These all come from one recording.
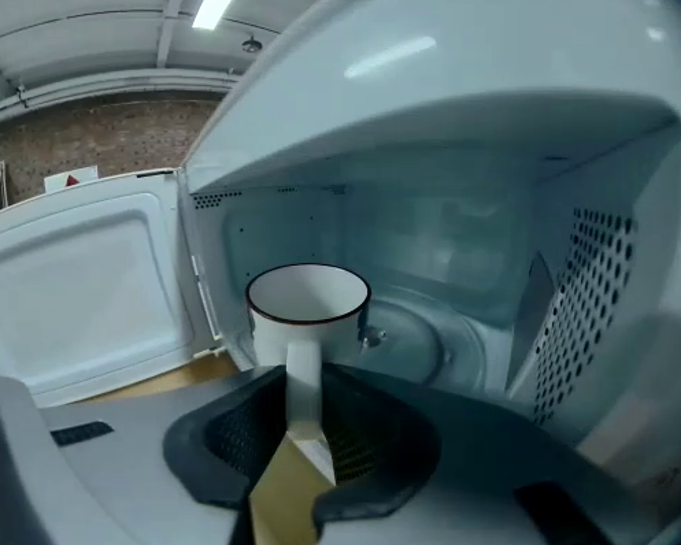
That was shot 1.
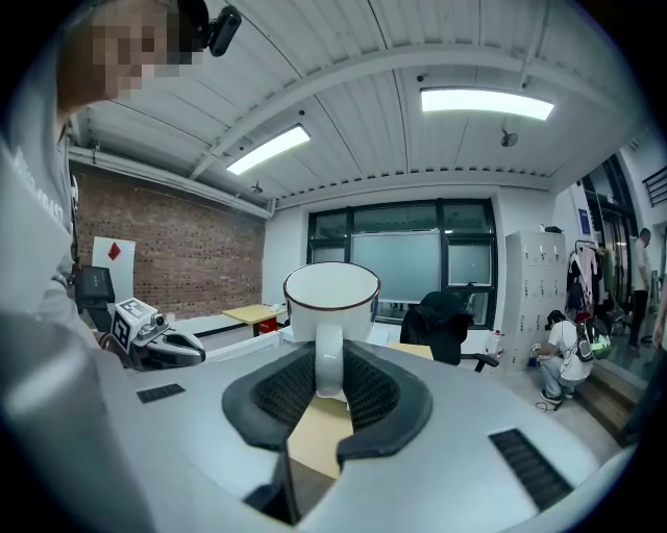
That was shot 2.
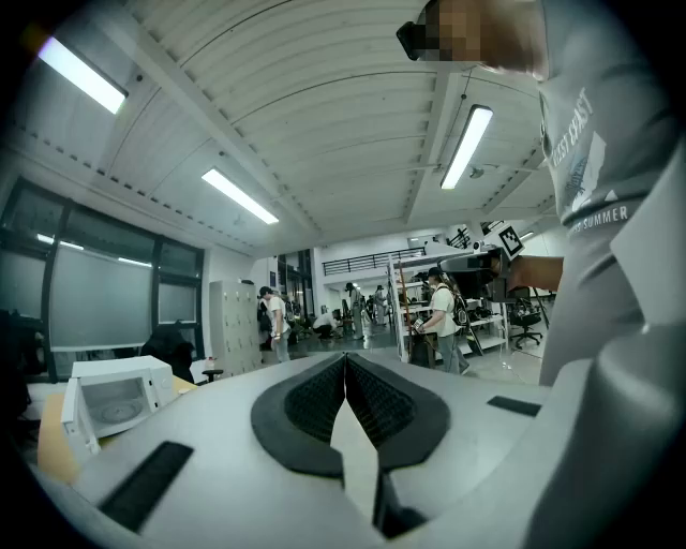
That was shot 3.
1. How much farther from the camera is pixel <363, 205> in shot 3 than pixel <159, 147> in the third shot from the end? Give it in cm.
117 centimeters
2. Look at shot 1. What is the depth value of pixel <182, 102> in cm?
166 centimeters
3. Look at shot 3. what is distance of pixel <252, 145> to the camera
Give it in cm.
134 centimeters
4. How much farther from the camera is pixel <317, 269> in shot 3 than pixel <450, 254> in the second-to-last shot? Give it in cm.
289 centimeters
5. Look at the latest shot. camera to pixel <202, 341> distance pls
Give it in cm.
247 centimeters
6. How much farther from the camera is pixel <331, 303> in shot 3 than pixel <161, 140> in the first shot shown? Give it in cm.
360 centimeters
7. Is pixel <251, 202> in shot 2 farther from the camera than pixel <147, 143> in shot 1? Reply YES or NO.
YES
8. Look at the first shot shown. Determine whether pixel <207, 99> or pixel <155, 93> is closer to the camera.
pixel <155, 93>
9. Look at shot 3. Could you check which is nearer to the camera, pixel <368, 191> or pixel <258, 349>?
pixel <368, 191>
